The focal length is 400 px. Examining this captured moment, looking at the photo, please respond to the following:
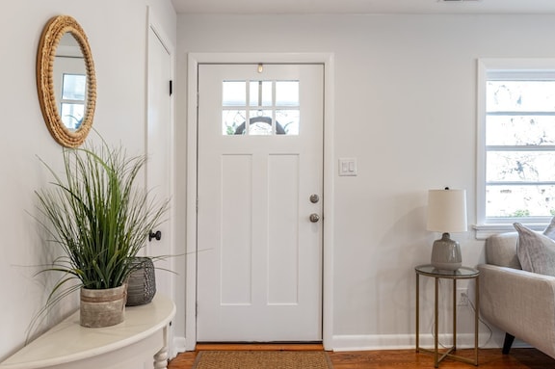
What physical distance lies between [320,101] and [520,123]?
59.0 inches

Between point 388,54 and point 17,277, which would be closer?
point 17,277

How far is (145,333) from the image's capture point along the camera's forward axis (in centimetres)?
109

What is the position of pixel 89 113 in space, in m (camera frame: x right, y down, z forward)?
(-0.66, -0.25, 1.38)

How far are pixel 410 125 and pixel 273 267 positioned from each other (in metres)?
1.39

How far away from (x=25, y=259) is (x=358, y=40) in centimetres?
246

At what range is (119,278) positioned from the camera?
1152mm

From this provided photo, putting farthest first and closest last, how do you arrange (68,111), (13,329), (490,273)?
(490,273), (68,111), (13,329)

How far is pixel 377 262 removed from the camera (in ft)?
9.23

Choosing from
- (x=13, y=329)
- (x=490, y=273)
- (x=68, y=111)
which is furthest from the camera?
(x=490, y=273)

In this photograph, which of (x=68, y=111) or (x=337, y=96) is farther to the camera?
(x=337, y=96)

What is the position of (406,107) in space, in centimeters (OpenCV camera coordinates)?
(90, -54, 282)

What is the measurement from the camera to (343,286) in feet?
9.19

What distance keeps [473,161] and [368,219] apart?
33.5 inches

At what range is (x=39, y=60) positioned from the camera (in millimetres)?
1080

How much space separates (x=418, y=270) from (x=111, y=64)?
7.08 feet

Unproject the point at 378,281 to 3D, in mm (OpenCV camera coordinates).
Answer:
(703, 680, 2813)

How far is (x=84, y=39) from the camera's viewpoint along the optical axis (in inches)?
51.9

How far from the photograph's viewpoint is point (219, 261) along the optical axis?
2796 mm

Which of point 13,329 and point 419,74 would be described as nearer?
point 13,329

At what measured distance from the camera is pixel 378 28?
2810mm

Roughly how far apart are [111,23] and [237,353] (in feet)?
6.94

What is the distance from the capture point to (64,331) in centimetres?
109
